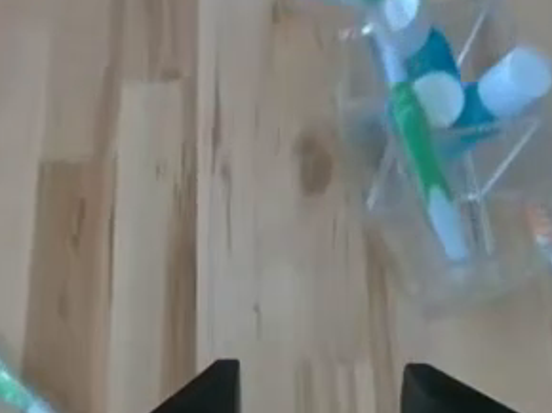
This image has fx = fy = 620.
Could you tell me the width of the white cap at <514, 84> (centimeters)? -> 3.1 cm.
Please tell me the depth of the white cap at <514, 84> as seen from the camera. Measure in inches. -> 9.6 in.
